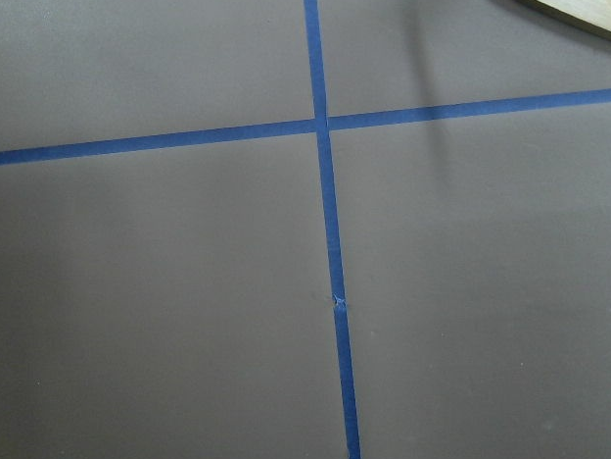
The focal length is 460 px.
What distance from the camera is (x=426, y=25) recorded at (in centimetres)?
33.2

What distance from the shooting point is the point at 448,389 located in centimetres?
34.3

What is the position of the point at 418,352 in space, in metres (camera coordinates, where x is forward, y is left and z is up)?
(0.342, -0.085, -0.093)

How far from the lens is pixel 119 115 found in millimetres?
338

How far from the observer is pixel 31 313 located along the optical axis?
1.131 ft

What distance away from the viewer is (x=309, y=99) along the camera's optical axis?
336mm

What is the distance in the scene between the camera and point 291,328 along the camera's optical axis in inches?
13.50

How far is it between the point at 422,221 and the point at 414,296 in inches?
2.24

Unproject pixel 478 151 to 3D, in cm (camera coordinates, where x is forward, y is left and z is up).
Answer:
(33.6, -12.8, 5.7)

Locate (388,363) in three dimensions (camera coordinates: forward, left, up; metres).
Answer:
(0.343, -0.062, -0.101)

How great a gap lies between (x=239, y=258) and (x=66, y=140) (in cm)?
15.5

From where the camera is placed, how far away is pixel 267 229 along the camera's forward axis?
1.116ft

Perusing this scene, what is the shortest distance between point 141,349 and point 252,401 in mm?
92

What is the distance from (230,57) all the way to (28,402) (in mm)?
302

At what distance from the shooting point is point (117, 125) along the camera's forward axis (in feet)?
1.11

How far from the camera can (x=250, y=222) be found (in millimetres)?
340

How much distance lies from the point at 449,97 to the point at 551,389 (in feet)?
0.76

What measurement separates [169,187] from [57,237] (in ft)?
0.30
